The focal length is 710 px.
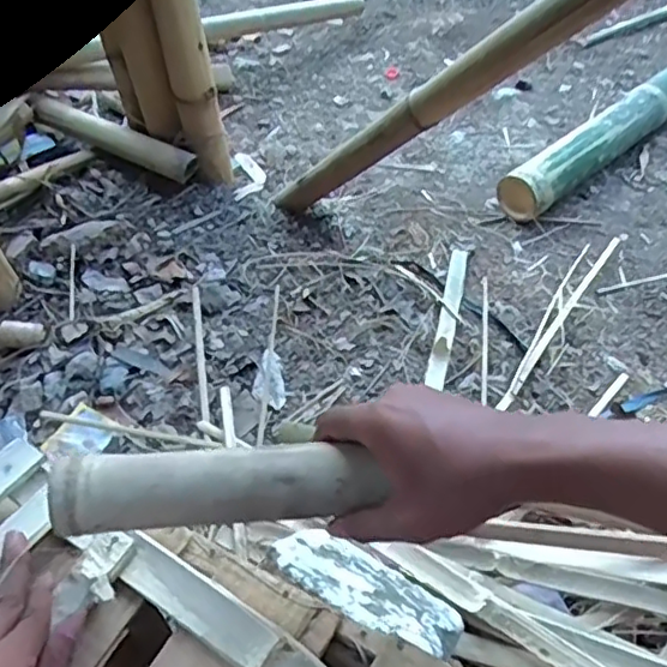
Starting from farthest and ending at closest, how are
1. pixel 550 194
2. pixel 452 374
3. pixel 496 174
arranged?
pixel 496 174, pixel 550 194, pixel 452 374

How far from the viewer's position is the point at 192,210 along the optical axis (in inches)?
51.60

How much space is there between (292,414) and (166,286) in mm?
348

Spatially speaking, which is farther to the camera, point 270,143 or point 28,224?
point 270,143

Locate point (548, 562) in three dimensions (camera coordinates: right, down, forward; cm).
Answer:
(24.2, 25.7, 79.7)

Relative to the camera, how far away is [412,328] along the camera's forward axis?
110.3 centimetres

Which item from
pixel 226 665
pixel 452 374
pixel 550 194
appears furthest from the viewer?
pixel 550 194

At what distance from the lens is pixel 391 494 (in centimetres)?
40.8

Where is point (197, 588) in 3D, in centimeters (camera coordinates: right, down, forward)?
(-9.0, 16.9, 46.9)

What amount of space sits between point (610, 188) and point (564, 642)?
0.90 m

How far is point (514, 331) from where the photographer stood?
110.4cm

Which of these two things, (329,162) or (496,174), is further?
(496,174)

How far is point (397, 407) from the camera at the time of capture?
1.339ft

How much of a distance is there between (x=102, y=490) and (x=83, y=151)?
112.3 centimetres

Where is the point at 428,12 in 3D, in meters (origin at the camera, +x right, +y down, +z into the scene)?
(0.260, -0.876, 1.932)

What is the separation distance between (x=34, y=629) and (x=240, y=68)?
1.55m

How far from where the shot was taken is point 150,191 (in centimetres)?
135.3

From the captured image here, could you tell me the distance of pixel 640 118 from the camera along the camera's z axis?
1.33 metres

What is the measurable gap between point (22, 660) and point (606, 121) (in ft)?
4.19

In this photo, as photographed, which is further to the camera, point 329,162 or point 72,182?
point 72,182

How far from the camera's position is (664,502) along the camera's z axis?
0.34 metres

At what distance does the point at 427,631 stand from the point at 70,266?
853mm

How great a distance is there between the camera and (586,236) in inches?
49.46
